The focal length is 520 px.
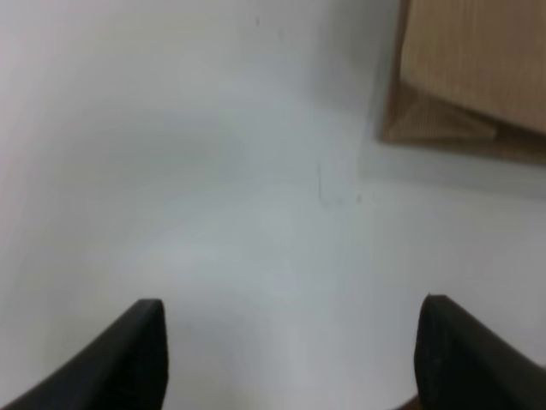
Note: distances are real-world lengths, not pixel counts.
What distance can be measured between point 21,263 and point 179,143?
144 mm

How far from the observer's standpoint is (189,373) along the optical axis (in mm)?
340

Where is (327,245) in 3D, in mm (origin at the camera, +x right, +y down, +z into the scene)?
(40, 30, 379)

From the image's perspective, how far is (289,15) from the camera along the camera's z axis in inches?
18.60

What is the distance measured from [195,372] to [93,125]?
0.698ft

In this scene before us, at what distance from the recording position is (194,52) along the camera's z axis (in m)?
0.453

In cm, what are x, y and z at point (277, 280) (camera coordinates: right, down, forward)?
(0.3, 5.3, 36.8)

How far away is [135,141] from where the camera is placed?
1.363 ft

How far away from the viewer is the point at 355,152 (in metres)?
0.413

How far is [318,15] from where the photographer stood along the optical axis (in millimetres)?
473

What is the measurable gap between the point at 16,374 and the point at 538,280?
357 millimetres

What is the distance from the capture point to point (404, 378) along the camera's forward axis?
34.1 centimetres

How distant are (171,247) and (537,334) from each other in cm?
25.8

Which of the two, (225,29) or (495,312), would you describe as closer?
(495,312)

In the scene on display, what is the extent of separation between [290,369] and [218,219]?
0.389 ft

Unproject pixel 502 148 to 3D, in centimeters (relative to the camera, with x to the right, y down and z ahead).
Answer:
(17.4, -4.3, 39.9)

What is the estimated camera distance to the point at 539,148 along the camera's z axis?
393 millimetres

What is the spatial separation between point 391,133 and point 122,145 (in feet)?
0.688

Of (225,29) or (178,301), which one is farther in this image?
(225,29)

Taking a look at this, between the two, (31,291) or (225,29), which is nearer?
(31,291)

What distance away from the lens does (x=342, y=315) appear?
0.358 m
